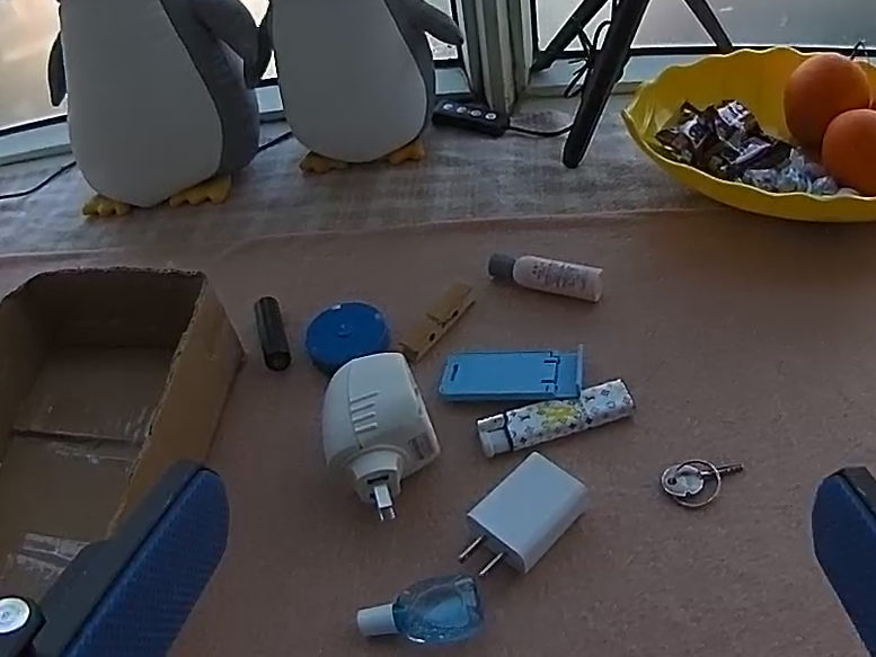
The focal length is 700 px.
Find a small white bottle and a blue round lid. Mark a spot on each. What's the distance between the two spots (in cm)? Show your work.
Small white bottle: at (545, 278), depth ≈ 42.5 cm
Blue round lid: at (346, 334), depth ≈ 40.4 cm
Gap across the image ≈ 12.2 cm
Depth gap = 42.5 − 40.4 = 2.1 cm
Total distance = √(gap across the image² + depth gap²) = √(12.2² + 2.1²) = 12.4 cm
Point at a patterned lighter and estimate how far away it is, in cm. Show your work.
Pixel: (558, 418)
Edge pixels: (481, 441), (632, 396)
Span in pixels = √((632 − 481)² + (441 − 396)²) = 158 px
Actual span ≈ 8.2 cm
Depth = focal length × actual span ÷ span in pixels = 700 × 8.2 ÷ 158 = 36.3 cm
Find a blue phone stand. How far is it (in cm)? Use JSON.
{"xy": [510, 374], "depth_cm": 37.9}
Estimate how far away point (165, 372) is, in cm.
39.8
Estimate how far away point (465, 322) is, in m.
0.423
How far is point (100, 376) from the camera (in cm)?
39.5
